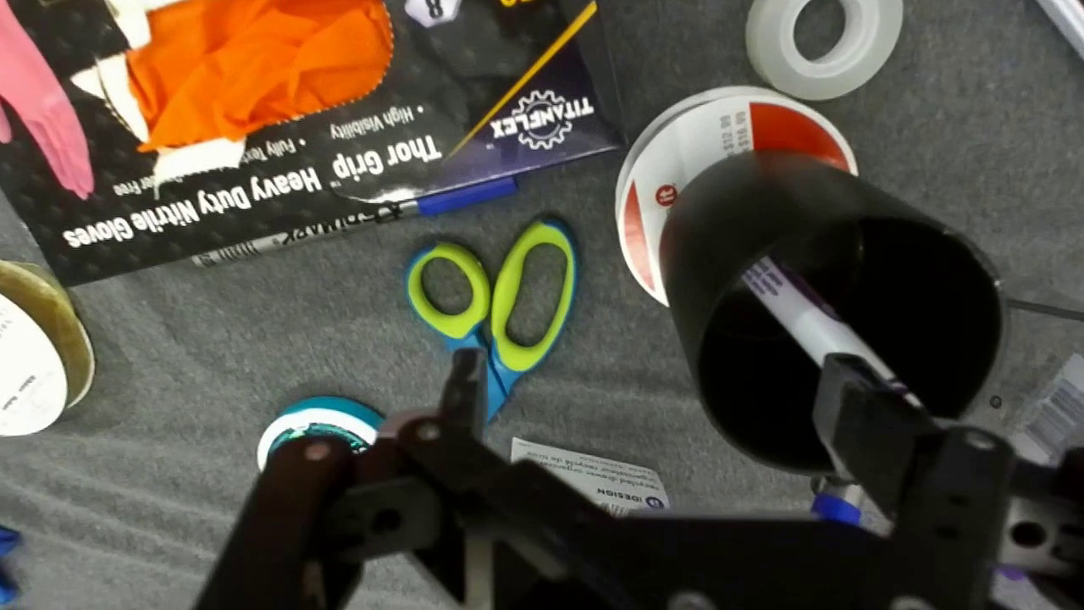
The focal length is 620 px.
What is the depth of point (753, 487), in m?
0.37
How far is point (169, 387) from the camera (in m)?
0.36
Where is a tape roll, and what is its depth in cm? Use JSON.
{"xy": [325, 416], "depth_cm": 34.1}
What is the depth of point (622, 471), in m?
0.36
